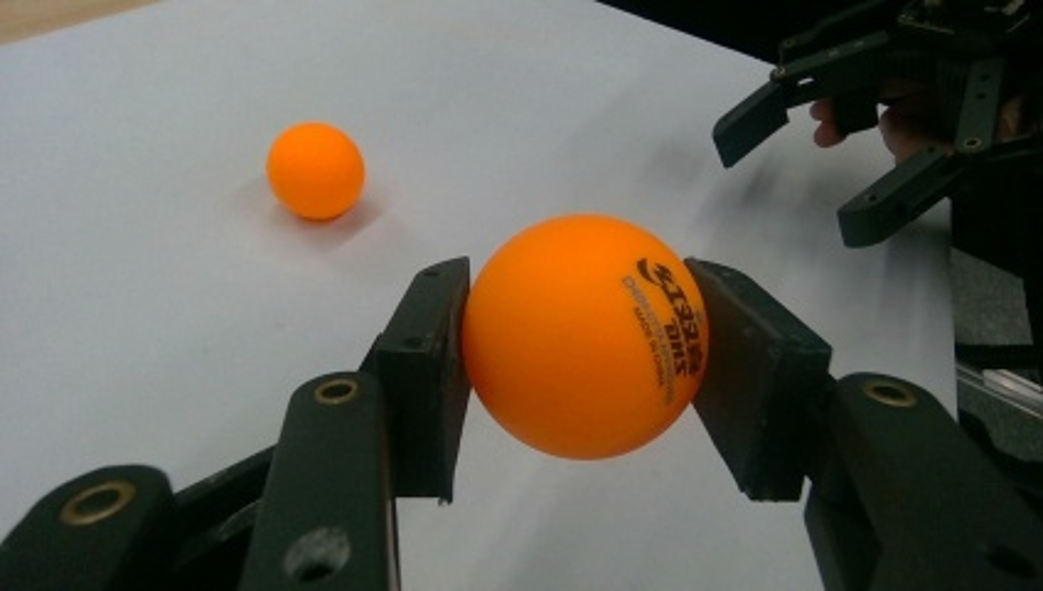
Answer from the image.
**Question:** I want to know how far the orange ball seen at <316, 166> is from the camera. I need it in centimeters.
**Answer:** 21.6 centimeters

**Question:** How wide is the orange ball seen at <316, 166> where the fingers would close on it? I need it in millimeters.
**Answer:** 37 millimeters

